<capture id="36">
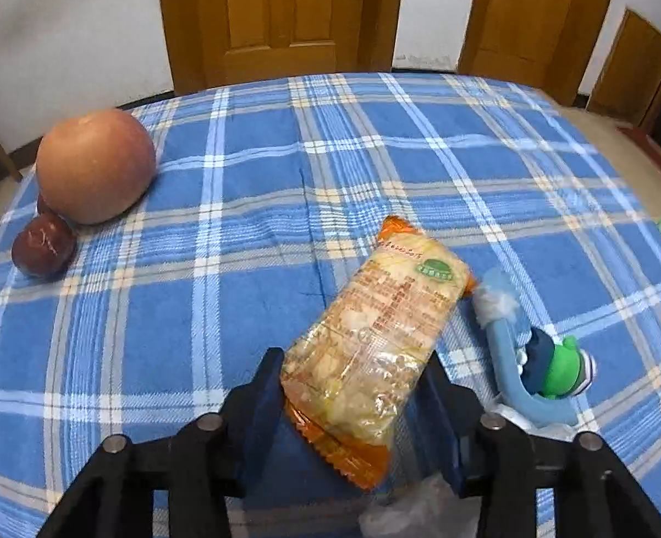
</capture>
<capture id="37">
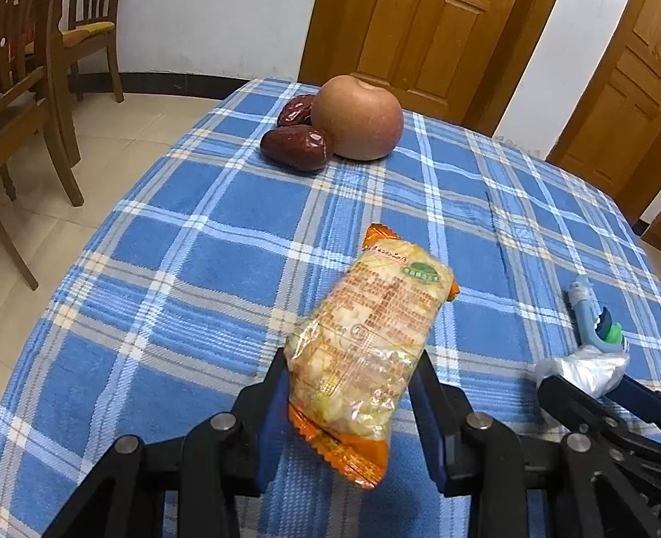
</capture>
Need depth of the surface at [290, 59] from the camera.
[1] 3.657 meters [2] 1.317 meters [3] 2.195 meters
[2] 1.317 meters
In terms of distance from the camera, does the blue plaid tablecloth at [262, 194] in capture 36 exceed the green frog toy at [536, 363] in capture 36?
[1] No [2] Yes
[2] Yes
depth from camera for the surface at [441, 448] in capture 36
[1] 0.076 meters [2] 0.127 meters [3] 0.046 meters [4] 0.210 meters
[1] 0.076 meters
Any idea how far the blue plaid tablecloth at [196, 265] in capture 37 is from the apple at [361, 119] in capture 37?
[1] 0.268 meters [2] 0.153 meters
[2] 0.153 meters
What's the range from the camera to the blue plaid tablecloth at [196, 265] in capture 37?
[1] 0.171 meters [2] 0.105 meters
[1] 0.171 meters
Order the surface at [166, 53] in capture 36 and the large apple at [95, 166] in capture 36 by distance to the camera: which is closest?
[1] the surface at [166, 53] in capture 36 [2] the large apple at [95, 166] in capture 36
[2] the large apple at [95, 166] in capture 36
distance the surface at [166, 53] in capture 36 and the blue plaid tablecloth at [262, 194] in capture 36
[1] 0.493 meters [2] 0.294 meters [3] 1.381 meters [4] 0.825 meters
[3] 1.381 meters
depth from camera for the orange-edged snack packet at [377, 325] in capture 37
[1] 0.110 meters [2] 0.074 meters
[1] 0.110 meters
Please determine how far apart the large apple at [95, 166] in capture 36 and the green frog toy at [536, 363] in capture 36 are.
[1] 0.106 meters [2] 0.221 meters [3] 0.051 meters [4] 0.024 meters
[2] 0.221 meters
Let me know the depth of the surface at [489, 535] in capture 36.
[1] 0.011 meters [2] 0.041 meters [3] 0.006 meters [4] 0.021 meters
[2] 0.041 meters
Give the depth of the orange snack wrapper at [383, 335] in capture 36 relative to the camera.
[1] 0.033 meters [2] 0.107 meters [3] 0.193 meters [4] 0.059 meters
[2] 0.107 meters
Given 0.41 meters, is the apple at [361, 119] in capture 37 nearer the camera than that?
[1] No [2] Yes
[2] Yes
